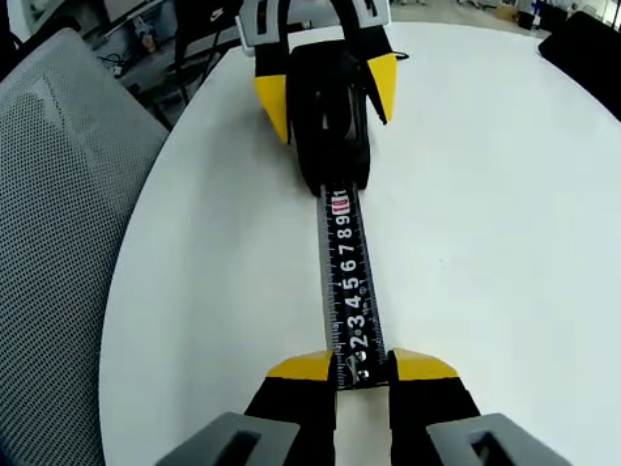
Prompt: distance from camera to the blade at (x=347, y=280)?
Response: 13.9 centimetres or so.

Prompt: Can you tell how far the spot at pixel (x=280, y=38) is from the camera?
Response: About 14.6 centimetres from the camera.

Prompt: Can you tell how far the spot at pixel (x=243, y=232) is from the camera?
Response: Estimated at 18.2 centimetres.

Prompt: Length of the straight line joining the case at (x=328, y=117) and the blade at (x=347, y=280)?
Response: About 8.7 centimetres, straight-line.

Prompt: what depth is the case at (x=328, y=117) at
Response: Close to 14.1 centimetres.

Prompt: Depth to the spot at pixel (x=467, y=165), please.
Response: 17.6 centimetres.

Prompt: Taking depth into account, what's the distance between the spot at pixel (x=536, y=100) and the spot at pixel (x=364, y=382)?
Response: Roughly 33.3 centimetres in a straight line.

